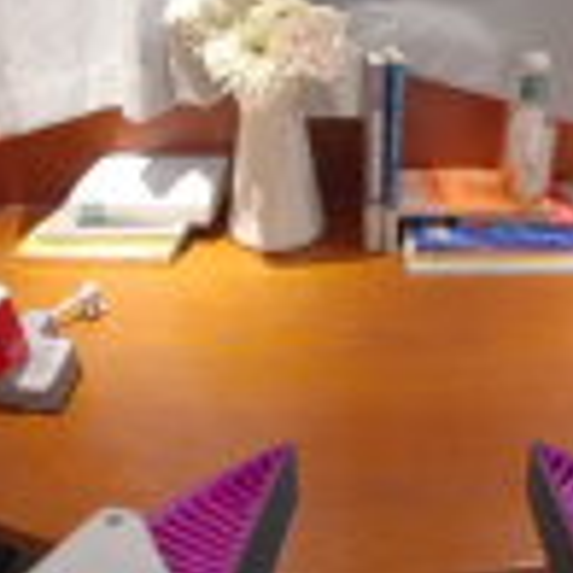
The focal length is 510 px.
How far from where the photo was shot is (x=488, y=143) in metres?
0.711

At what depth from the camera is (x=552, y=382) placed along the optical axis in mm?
414

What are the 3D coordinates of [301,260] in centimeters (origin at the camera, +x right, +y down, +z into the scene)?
(1.8, -3.3, 64.1)

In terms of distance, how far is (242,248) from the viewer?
26.63 inches

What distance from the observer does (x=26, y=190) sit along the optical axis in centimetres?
87.6

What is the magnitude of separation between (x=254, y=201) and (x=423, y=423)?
358 millimetres

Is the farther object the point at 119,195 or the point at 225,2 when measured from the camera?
the point at 119,195

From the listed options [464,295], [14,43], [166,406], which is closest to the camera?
[166,406]

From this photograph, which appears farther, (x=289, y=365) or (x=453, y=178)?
(x=453, y=178)

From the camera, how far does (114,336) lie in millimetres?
537

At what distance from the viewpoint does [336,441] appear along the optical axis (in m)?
0.397

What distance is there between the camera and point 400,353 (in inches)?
18.75

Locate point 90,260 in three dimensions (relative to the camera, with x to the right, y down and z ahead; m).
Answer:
(-0.276, -0.032, 0.676)

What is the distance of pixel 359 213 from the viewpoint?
73.8cm

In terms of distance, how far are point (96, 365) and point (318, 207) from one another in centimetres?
35.0

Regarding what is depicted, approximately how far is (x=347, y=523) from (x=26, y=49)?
708 millimetres

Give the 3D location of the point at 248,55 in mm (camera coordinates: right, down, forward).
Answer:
(-48, -236, 494)

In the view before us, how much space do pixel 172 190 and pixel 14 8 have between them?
0.370 metres

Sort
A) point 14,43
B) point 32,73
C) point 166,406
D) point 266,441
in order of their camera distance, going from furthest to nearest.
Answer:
point 32,73 > point 14,43 > point 166,406 > point 266,441

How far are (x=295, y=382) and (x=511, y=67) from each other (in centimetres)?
52.3

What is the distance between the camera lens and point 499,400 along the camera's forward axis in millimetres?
409

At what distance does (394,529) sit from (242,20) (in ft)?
1.656

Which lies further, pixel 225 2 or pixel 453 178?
pixel 453 178
